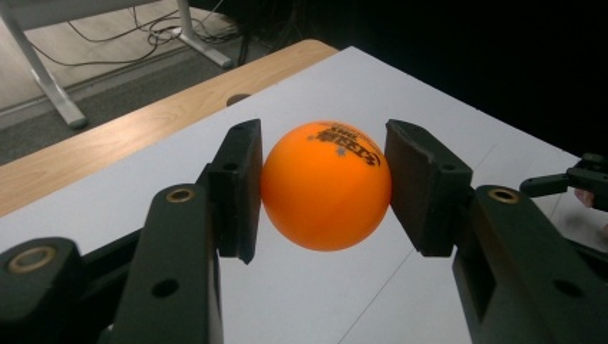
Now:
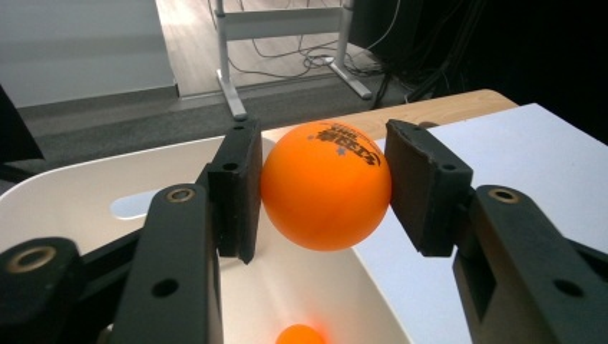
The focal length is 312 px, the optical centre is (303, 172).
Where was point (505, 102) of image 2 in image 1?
[326, 50]
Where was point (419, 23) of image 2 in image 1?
out of view
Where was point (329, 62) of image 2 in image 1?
[177, 34]
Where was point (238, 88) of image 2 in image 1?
[68, 87]
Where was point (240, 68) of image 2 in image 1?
[65, 61]
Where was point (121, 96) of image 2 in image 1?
out of view
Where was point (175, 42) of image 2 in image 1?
out of view
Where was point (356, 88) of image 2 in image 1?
[214, 57]
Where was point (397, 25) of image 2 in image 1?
out of view
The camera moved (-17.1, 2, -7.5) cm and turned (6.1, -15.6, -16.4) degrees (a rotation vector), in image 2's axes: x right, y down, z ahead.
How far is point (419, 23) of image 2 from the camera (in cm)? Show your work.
Same point in image 1: out of view, so can't triangulate
Depth by eye ~ 172.5 cm
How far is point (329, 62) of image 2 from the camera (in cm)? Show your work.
Same point in image 1: (177, 34)
Lens distortion: small
Without the rotation = (177, 34) rotated by (-6.1, 15.6, 16.4) degrees = (305, 62)
Disparity in x = 305 - 329 = -24 px
Pixels from centre = 305 - 303 = 2 px
Depth = (focal length * move right - pixels from centre * move ahead) / disparity = (312 * (-17.1) - 2 * (-7.5)) / (-24) = (-5335.2 - (-15)) / (-24) = -5320.2 / (-24) = 221.7 cm
